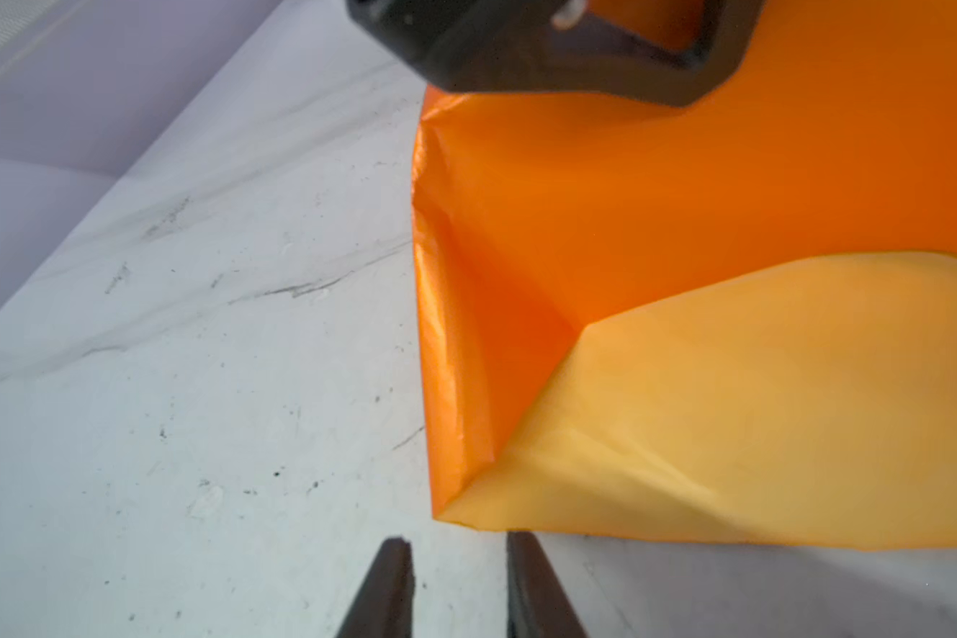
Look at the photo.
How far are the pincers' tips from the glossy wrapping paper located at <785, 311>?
0.112 metres
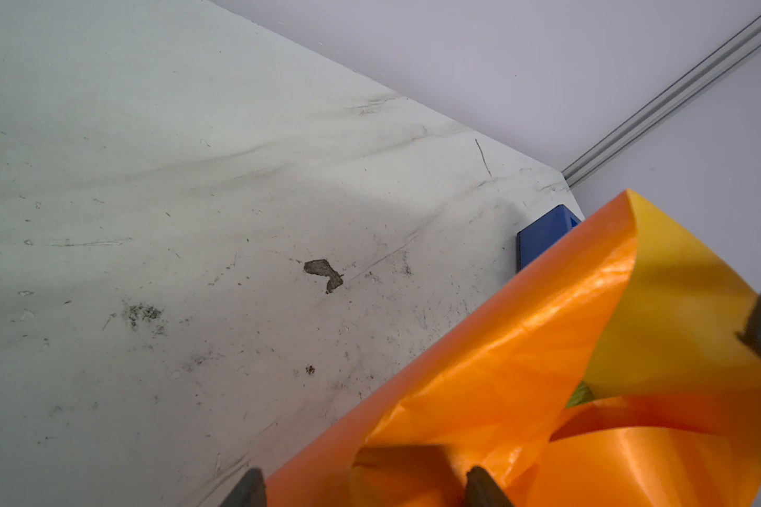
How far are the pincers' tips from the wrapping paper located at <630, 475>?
0.089 metres
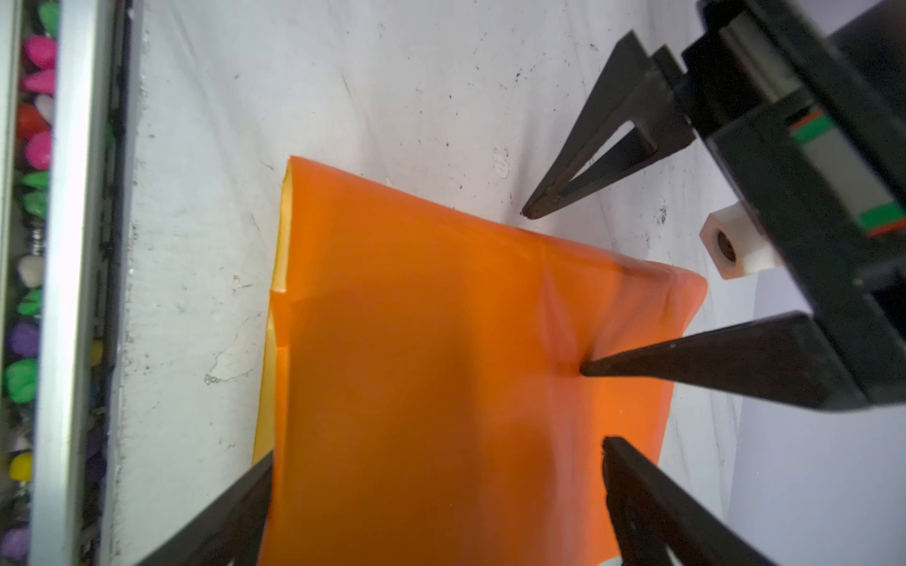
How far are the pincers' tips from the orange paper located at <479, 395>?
0.030 metres
